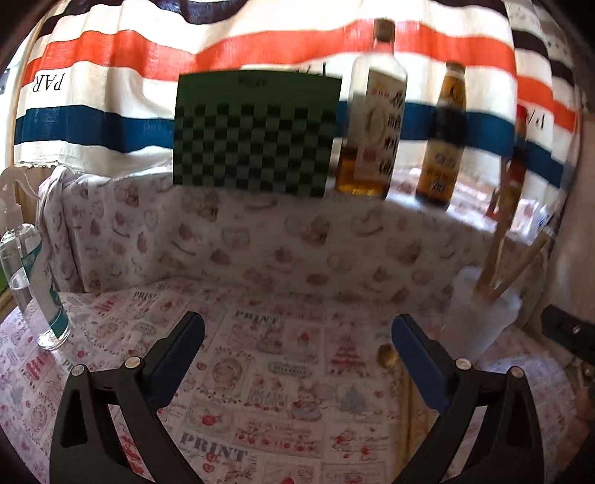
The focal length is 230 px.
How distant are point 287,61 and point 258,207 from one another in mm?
237

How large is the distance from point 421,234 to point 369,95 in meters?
0.184

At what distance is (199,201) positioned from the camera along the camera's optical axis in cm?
25.5

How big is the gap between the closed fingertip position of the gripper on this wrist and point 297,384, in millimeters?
109

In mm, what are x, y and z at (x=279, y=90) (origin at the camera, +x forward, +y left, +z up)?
(181, 16, 151)

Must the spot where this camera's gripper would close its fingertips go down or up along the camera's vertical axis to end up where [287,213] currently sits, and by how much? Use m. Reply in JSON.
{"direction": "up", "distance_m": 0.074}

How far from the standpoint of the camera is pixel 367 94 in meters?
0.205

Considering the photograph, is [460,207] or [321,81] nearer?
[321,81]

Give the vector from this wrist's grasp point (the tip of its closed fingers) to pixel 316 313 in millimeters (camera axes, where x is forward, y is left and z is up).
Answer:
(156, -26, -49)

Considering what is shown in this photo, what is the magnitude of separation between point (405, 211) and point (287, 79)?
8.02 inches

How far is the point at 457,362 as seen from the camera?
6.3 centimetres

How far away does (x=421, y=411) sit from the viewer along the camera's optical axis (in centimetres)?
15.7

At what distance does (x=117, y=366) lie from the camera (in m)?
0.153

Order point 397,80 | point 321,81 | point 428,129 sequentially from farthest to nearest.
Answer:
1. point 428,129
2. point 397,80
3. point 321,81

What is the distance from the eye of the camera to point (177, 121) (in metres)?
0.195

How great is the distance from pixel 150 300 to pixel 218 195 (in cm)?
17.2

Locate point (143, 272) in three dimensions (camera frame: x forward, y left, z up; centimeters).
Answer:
(29.6, 23.7, -3.7)

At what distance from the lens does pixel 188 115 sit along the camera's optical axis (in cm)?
19.3

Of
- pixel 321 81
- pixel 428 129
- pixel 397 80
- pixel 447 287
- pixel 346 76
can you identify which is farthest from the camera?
pixel 447 287

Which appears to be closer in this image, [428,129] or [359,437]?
[359,437]

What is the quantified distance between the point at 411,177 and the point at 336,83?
22.0cm

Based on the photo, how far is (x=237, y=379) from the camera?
183mm

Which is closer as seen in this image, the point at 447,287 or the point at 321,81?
the point at 321,81

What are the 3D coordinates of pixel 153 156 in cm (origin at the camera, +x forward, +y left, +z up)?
(28.1, 22.0, 14.1)

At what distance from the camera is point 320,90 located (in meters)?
0.180

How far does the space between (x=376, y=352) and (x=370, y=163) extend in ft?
0.724

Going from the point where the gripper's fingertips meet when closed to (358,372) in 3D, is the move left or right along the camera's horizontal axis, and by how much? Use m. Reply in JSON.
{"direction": "right", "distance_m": 0.065}
